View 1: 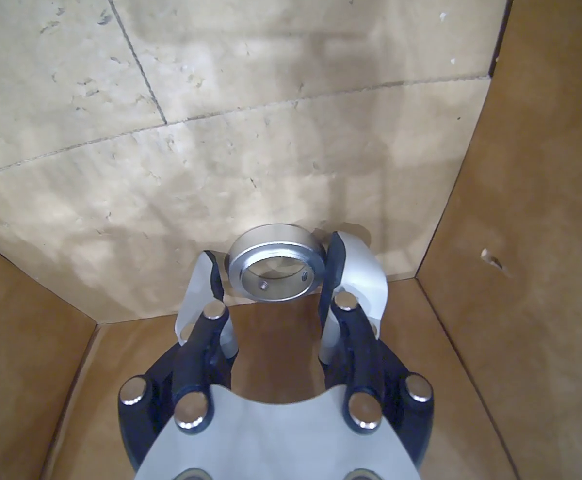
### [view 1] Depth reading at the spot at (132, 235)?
Relative to the camera, the spot at (132, 235) sits at a depth of 10.9 centimeters.

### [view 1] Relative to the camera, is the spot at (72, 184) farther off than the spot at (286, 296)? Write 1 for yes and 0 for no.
0

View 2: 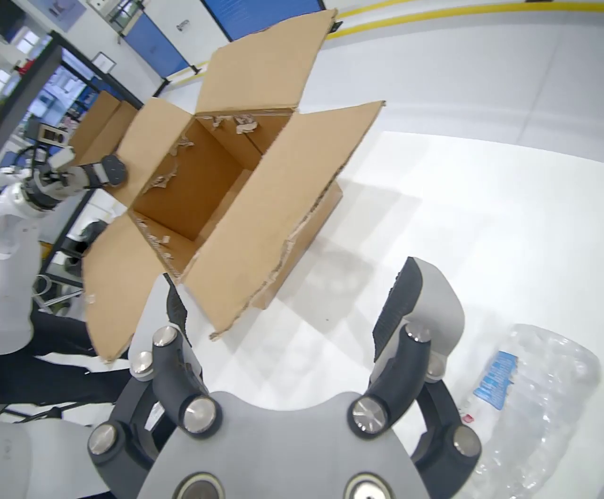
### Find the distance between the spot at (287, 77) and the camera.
The camera's distance to the spot at (287, 77) comes out to 26.9 centimeters.

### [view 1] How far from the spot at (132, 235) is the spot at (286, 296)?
The vector from the spot at (286, 296) to the spot at (132, 235) has a length of 8.2 centimeters.

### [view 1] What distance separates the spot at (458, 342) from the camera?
The z-distance from the camera to the spot at (458, 342) is 12.7 centimeters.

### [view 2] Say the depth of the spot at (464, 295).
The z-distance from the camera to the spot at (464, 295) is 23.9 centimeters.

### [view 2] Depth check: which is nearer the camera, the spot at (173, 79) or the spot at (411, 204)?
Out of the spot at (173, 79) and the spot at (411, 204), closest to the camera is the spot at (411, 204).

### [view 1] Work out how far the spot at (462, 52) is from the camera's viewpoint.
The z-distance from the camera to the spot at (462, 52) is 7.2 centimeters.

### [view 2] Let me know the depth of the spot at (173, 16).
The estimated depth of the spot at (173, 16) from the camera is 258.0 centimeters.

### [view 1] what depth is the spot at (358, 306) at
From where the picture was taken, the spot at (358, 306) is about 8.5 centimeters away.

